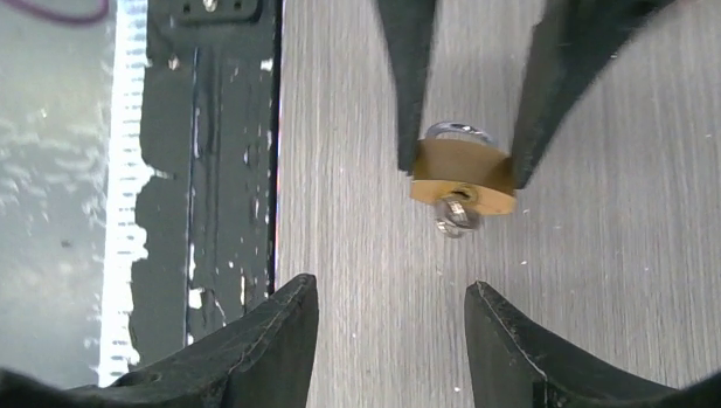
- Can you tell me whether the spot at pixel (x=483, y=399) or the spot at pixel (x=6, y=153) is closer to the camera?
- The spot at pixel (x=483, y=399) sits closer.
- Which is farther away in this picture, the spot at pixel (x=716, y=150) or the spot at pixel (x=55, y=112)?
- The more distant is the spot at pixel (x=55, y=112).
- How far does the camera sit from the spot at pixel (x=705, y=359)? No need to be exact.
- 30 cm from the camera.
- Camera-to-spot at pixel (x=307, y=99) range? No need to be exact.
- The depth is 38 cm.
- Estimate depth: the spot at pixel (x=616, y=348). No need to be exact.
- Estimated at 31 cm.
